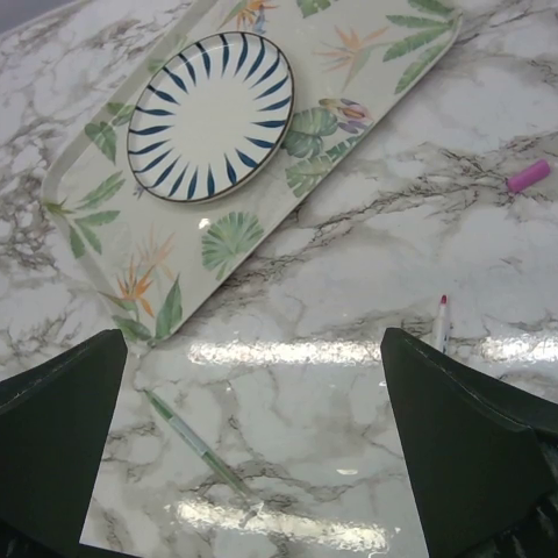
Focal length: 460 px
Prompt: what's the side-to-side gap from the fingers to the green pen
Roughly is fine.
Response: Left by 6 cm.

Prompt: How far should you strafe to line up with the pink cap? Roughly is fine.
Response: Right by 22 cm.

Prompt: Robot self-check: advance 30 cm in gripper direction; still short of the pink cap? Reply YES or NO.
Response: NO.

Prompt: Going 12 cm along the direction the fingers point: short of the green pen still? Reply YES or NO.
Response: NO.

